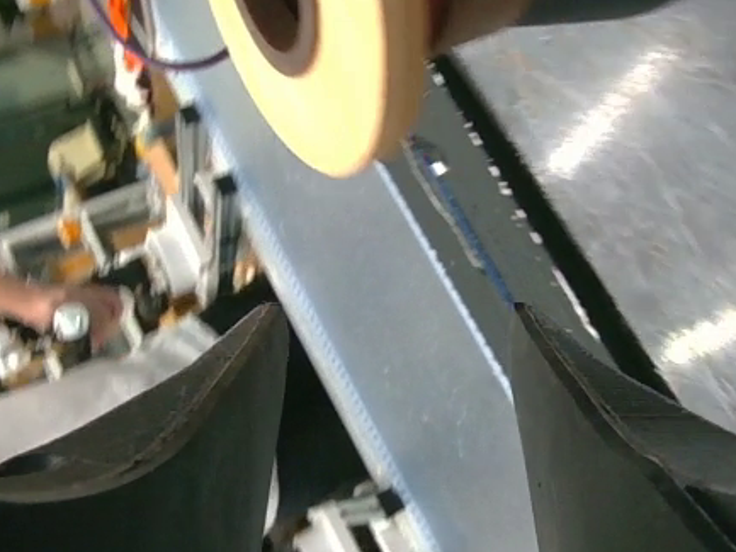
Q: Depth to the spot at column 356, row 118, please. In meters, please. Roughly is fine.
A: about 0.18 m
Q: Depth to the spot at column 435, row 469, please. In meters, please. Roughly is fine.
A: about 0.69 m
Q: Depth to the spot at column 26, row 152, please. In meters, please. Roughly is fine.
A: about 5.30 m
Q: Depth to the spot at column 677, row 242, please. In meters, please. Roughly is fine.
A: about 0.30 m
Q: Depth to the spot at column 361, row 51, please. In meters, please. Roughly is fine.
A: about 0.17 m
Q: Depth to the spot at column 665, row 391, please. In meters, please. Roughly is fine.
A: about 0.35 m
